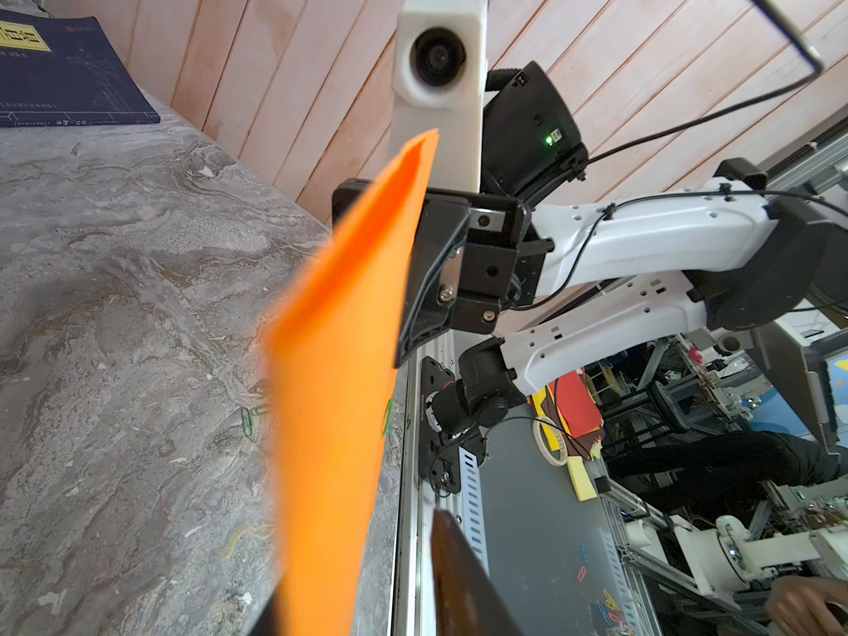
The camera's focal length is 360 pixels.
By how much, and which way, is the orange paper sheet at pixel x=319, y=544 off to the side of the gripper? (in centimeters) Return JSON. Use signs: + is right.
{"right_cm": -1.0}

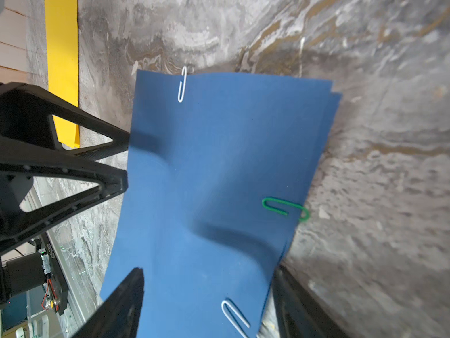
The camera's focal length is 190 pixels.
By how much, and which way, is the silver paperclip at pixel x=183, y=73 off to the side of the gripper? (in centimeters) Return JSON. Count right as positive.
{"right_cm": -1.9}

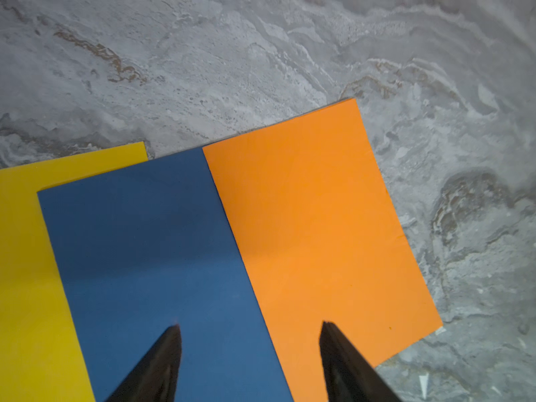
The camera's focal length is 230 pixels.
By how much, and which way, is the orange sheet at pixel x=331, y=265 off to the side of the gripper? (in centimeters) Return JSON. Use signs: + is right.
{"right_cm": 6.8}

